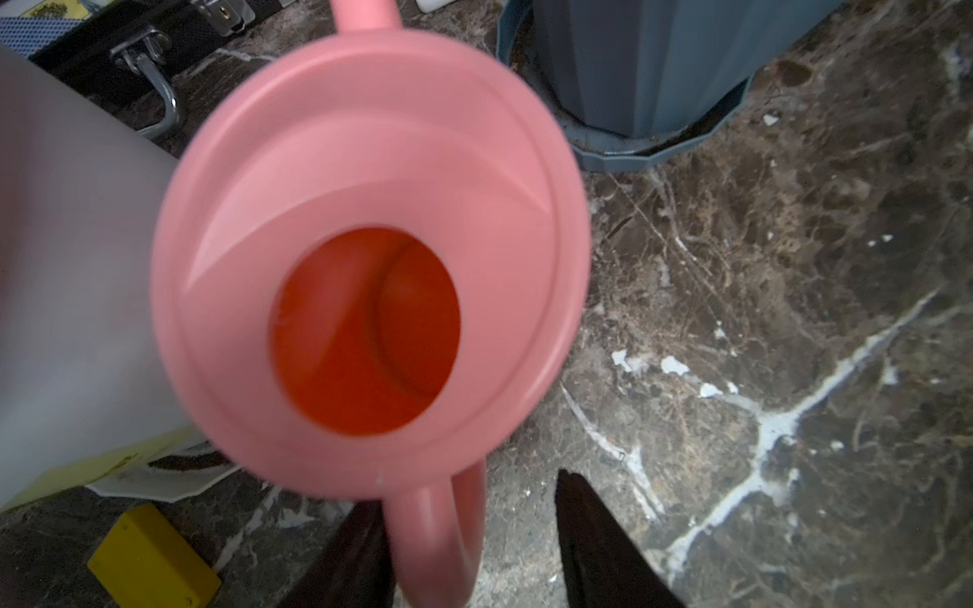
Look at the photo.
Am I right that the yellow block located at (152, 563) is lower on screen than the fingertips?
yes
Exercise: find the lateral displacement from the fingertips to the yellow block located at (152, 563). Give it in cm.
left 15.9 centimeters
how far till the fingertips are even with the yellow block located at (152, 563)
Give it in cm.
roughly 3.1 centimeters
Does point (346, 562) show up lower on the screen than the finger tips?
yes
